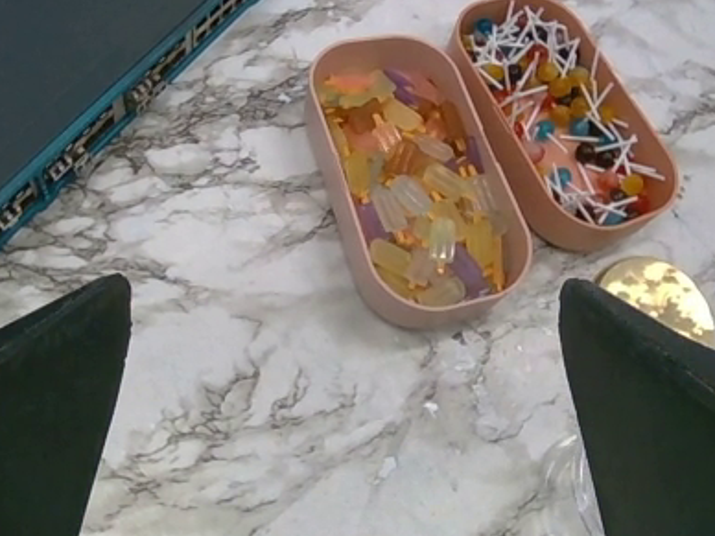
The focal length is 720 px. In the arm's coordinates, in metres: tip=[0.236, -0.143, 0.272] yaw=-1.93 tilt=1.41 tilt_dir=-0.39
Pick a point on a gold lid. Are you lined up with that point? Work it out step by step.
Gold lid: at (647, 282)
Where the gripper would land, going straight down: (262, 492)
Gap right in the image ≈ 0.238 m
Gap up in the image ≈ 0.134 m
Image right, in the arm's axes = (cos(yaw), sin(yaw)) = (cos(-1.93), sin(-1.93)) = (-0.352, -0.936)
Image up, in the arm's axes = (-sin(yaw), cos(yaw)) = (0.936, -0.352)
Move = gap right * image right + gap up * image up = 0.238 * (-0.352, -0.936) + 0.134 * (0.936, -0.352) = (0.042, -0.270) m
New position = tip + move = (0.236, -0.143) + (0.042, -0.270) = (0.278, -0.413) m
Length of the move = sqrt(0.042^2 + (-0.270)^2) = 0.273 m
Lined up (within 0.02 m)? 0.273 >= 0.02, so no
